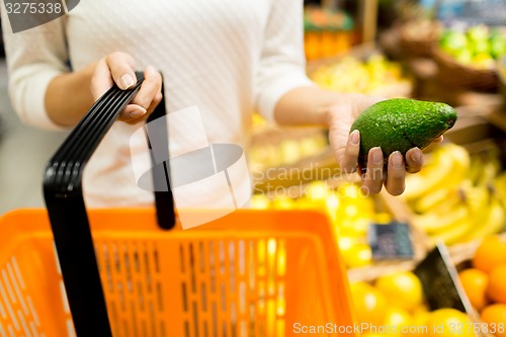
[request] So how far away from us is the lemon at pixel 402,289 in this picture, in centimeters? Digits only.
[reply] 112.9
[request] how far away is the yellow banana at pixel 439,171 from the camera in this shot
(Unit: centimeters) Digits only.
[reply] 152.3
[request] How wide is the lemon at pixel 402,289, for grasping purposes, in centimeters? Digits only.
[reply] 7.7
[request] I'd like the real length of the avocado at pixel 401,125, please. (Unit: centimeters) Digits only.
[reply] 11.8
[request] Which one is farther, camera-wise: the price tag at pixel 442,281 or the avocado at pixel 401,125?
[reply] price tag
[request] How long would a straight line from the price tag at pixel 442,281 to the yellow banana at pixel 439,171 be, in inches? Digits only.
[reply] 19.6
